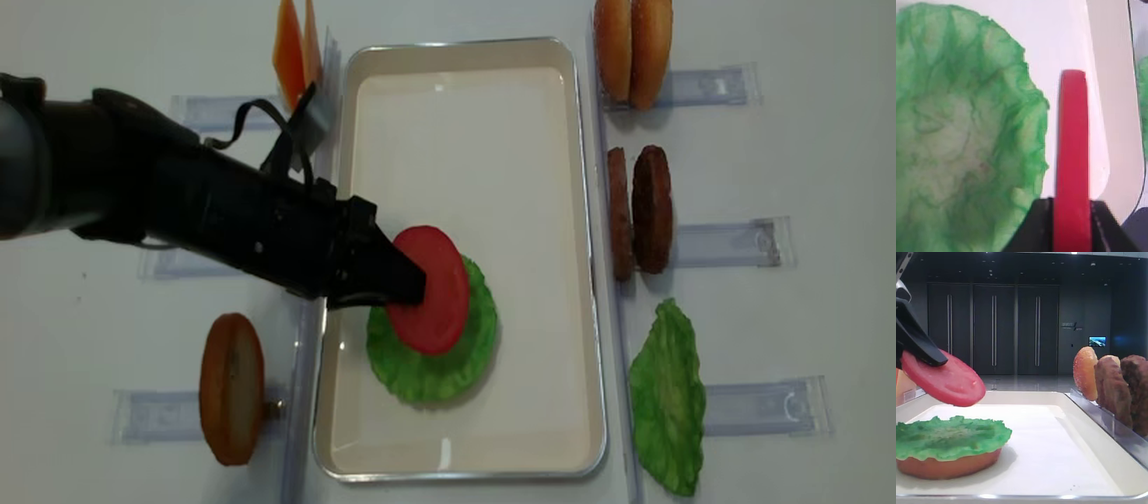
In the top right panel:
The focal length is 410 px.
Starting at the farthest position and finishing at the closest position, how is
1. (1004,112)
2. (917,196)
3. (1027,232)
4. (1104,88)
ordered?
(1104,88), (1004,112), (917,196), (1027,232)

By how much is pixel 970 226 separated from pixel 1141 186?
15.2 centimetres

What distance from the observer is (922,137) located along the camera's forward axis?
0.152 metres

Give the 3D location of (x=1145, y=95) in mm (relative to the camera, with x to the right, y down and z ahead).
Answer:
(92, -23, 295)

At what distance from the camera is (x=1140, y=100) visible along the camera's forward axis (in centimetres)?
26.6

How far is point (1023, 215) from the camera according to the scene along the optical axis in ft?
0.634

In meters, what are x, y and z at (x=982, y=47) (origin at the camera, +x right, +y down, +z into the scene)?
(-0.016, -0.032, 0.168)

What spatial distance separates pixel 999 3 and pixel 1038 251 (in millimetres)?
140

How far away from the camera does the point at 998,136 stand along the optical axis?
0.587 feet

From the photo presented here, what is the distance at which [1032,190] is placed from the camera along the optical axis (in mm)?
197

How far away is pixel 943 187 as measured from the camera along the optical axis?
161 millimetres

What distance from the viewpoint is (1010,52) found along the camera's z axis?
175mm

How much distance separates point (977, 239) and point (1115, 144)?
5.50 inches

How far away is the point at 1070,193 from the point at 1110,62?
182 mm

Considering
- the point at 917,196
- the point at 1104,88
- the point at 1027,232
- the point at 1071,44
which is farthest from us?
the point at 1104,88

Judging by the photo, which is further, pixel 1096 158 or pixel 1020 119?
pixel 1096 158

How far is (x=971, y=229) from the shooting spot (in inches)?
6.82

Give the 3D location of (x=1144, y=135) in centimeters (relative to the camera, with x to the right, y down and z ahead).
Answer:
(9.2, 0.8, 29.9)

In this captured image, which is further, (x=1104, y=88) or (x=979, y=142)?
(x=1104, y=88)

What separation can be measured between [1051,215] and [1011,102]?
0.283ft

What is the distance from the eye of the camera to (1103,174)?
0.286m

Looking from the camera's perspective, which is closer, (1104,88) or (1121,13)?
(1121,13)

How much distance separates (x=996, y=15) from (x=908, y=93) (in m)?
0.070
